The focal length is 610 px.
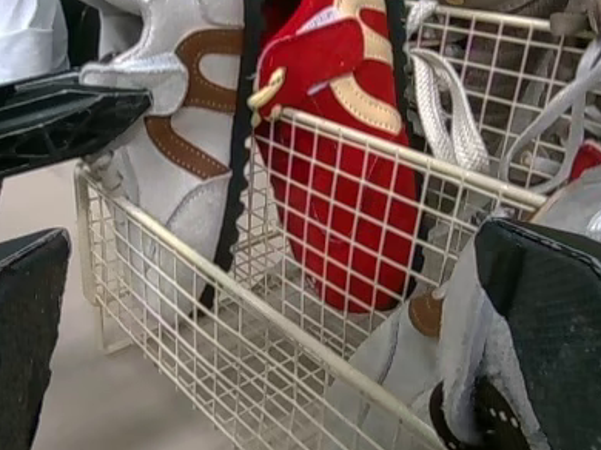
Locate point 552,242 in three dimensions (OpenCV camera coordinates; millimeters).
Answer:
(34, 2, 88)

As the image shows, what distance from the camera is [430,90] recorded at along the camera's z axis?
0.241 metres

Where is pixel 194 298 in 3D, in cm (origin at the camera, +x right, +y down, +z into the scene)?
(-4.5, 3.1, 25.1)

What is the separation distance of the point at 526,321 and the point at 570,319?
0.013 metres

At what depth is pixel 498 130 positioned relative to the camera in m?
0.254

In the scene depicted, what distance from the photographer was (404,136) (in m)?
0.239

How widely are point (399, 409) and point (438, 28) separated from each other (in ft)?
0.539

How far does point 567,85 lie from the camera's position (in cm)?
22.0

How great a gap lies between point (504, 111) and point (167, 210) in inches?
5.65

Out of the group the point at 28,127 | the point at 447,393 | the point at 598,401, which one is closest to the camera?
the point at 598,401

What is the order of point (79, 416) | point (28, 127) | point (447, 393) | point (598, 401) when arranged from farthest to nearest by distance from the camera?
1. point (79, 416)
2. point (28, 127)
3. point (447, 393)
4. point (598, 401)

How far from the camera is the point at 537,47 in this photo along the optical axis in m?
0.239

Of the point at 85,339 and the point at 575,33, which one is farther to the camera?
the point at 85,339

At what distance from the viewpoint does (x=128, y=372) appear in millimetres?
296

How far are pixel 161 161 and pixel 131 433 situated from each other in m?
0.124

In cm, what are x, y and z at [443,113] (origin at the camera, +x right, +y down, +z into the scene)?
(5.4, -4.3, 23.6)

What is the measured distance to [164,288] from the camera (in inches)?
10.29

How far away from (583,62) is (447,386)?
0.144 metres

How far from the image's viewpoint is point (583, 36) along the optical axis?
221mm

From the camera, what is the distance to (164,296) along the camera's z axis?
0.266m

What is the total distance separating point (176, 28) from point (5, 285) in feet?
0.520

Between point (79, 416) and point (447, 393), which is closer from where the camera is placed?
point (447, 393)
